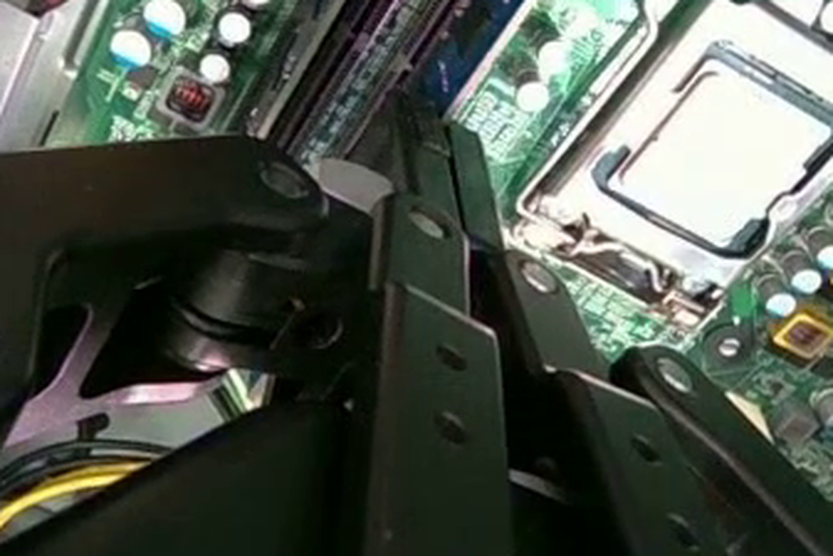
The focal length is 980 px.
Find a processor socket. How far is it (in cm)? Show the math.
Location: (735, 117)
Opposite edges: (593, 275), (815, 26)
Size in pixels = √((815 − 593)² + (275 − 26)²) = 334 px
Physical size ≈ 6.7 cm
Distance = focal length × physical size ÷ size in pixels = 980 × 6.7 ÷ 334 = 19.7 cm
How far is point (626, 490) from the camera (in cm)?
8.9
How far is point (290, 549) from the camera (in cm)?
7.5
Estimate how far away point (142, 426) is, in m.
0.231
